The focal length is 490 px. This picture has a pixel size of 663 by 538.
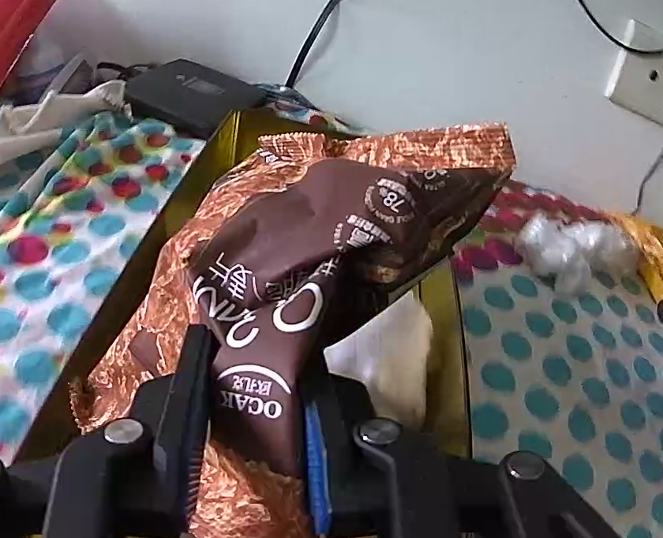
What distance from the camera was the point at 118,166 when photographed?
33.7 centimetres

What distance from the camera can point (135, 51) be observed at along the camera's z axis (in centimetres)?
46.6

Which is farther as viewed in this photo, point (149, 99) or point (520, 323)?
point (149, 99)

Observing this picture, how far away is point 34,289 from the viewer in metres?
0.237

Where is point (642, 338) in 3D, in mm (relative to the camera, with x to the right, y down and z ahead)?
(256, 63, 336)

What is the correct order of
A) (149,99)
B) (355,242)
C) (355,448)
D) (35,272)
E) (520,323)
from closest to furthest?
(355,448) → (355,242) → (35,272) → (520,323) → (149,99)

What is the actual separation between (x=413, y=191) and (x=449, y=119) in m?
0.384

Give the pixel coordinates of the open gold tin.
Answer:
[209, 167]

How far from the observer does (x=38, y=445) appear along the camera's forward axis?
5.42 inches

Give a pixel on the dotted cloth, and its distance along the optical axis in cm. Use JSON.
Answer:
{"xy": [573, 373], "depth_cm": 29.5}

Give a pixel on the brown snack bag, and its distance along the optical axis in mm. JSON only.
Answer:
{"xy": [305, 287], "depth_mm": 100}

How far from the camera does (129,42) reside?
0.460 meters

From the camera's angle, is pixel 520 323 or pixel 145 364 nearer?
pixel 145 364

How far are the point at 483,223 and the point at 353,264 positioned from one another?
0.322 metres

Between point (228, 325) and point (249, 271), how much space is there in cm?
1.2

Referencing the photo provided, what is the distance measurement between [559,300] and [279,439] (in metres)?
0.319

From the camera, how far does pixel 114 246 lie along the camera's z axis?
279 mm

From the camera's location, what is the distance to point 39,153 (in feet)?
1.084

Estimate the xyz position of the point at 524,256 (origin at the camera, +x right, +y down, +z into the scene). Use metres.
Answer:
(0.155, -0.006, 0.367)

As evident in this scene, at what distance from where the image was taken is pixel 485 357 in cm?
28.8
